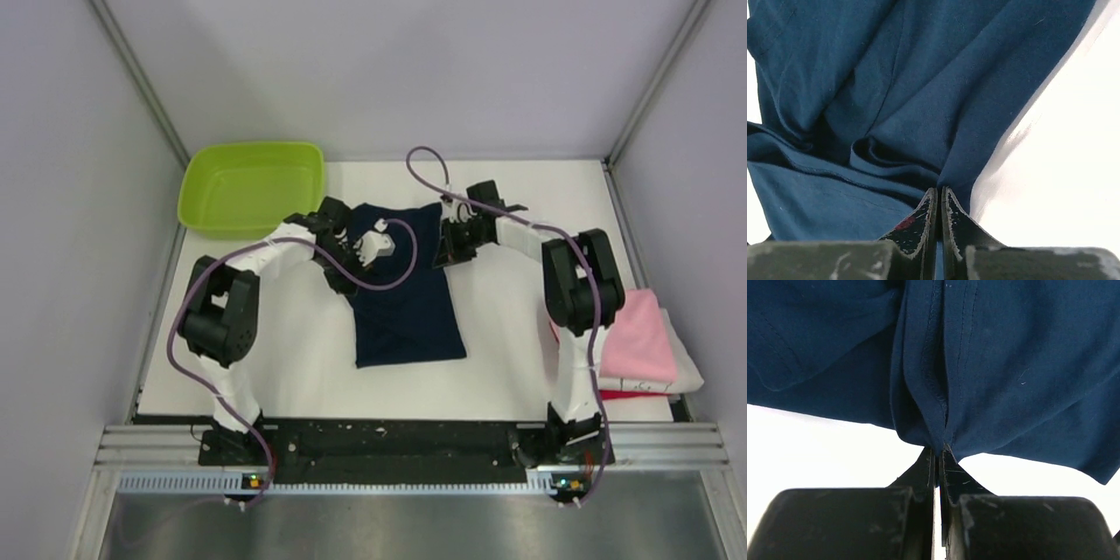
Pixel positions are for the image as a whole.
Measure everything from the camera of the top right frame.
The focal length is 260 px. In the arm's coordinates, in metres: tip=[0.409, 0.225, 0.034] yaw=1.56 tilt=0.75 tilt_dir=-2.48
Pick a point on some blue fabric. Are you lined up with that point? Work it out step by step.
Blue fabric: pixel (888, 85)
Going straight down, the gripper lands at: (945, 190)
Error right in the picture: about -0.038 m
Error up in the picture: about 0.060 m
Picture right, in the arm's axes = (cos(yaw), sin(yaw)) = (cos(1.56), sin(1.56)) = (0.011, 1.000)
Picture up, in the arm's axes = (-sin(yaw), cos(yaw)) = (-1.000, 0.011)
Move = error right * picture right + error up * picture up = -0.038 * (0.011, 1.000) + 0.060 * (-1.000, 0.011) = (-0.060, -0.037) m
Target = tip + move = (0.409, 0.225) + (-0.060, -0.037) = (0.349, 0.188) m
Distance to move = sqrt((-0.060)^2 + (-0.037)^2) = 0.070 m
Lined up (within 0.02 m)? 0.070 >= 0.02, so no
